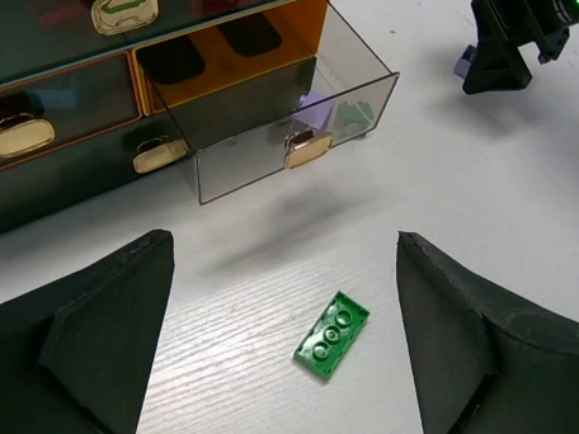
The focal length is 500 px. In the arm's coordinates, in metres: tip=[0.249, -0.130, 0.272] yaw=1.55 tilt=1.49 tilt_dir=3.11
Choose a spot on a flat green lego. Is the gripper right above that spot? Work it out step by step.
Flat green lego: pixel (333, 335)
Where the gripper would land: (239, 410)
Gap right in the picture: about 0.069 m
Gap up in the picture: about 0.056 m
Picture right, in the arm's axes = (cos(yaw), sin(yaw)) = (cos(1.55), sin(1.55)) = (0.021, 1.000)
Picture up, in the arm's axes = (-sin(yaw), cos(yaw)) = (-1.000, 0.021)
Move = gap right * picture right + gap up * picture up = 0.069 * (0.021, 1.000) + 0.056 * (-1.000, 0.021) = (-0.055, 0.070) m
New position = tip + move = (0.249, -0.130) + (-0.055, 0.070) = (0.194, -0.060) m
Length of the move = sqrt((-0.055)^2 + 0.070^2) = 0.089 m
Lined up (within 0.02 m)? 0.089 >= 0.02, so no
